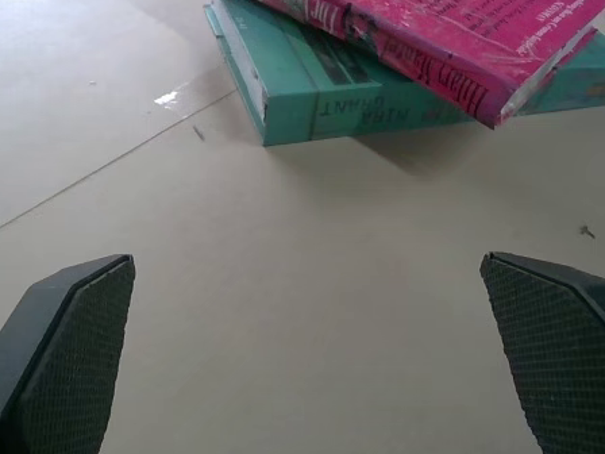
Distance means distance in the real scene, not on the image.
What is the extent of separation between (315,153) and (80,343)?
8.44 inches

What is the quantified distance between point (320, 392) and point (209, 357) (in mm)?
42

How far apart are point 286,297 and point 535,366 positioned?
13.5 cm

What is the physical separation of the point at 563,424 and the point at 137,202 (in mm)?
204

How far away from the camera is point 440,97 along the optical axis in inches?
11.46

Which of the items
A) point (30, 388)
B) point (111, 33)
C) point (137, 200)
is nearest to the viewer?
point (30, 388)

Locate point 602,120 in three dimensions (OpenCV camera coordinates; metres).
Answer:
(0.185, -0.065, 0.343)

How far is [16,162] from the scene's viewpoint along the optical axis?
25.2 centimetres

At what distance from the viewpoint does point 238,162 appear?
10.48 inches

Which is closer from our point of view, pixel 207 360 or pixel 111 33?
pixel 207 360

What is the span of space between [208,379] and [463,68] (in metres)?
0.18

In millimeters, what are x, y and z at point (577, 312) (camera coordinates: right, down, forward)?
(39, 12, 78)

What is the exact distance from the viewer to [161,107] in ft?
0.96

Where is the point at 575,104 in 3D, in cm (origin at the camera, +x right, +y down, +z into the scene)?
(16.8, -7.5, 34.2)

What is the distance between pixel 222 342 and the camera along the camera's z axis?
19.7 cm

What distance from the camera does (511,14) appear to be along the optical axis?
287 millimetres

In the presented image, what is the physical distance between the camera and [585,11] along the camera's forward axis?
30.0cm

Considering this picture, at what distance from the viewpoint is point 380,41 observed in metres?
0.27

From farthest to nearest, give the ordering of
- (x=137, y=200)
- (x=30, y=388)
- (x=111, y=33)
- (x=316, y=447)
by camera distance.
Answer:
(x=111, y=33) > (x=137, y=200) > (x=316, y=447) > (x=30, y=388)

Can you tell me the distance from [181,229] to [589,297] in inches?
7.23

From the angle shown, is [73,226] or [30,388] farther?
[73,226]

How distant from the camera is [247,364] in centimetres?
19.1

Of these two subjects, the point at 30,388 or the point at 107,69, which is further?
the point at 107,69
